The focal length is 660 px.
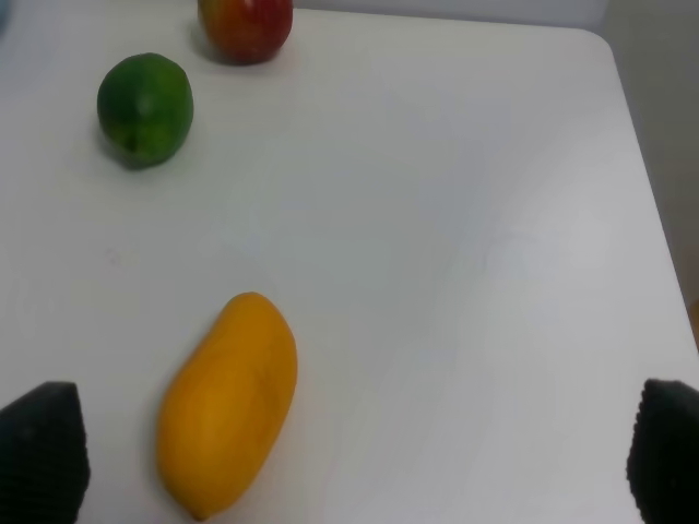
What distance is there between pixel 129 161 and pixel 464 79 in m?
0.28

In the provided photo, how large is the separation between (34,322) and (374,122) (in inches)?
11.15

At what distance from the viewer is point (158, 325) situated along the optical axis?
0.41 meters

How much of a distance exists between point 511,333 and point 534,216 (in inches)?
3.99

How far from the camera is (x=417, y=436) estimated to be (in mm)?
374

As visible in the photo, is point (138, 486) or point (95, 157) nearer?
point (138, 486)

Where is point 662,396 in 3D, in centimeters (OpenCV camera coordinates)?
(5.2, 2.2, 11.3)

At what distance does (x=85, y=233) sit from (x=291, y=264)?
142mm

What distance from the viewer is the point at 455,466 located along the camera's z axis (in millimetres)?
363

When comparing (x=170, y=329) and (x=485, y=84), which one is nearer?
(x=170, y=329)

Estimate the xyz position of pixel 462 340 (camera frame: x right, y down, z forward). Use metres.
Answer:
(0.068, 0.047, 0.406)

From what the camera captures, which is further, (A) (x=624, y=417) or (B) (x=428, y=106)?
(B) (x=428, y=106)

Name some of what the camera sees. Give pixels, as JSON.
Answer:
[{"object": "apple", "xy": [246, 28]}, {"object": "mango", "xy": [227, 402]}]

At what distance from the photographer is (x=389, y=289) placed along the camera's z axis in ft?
1.41

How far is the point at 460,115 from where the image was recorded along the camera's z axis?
534mm

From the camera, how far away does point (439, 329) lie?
41.1 centimetres

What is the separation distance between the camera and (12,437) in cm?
9.5

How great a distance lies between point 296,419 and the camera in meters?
0.38
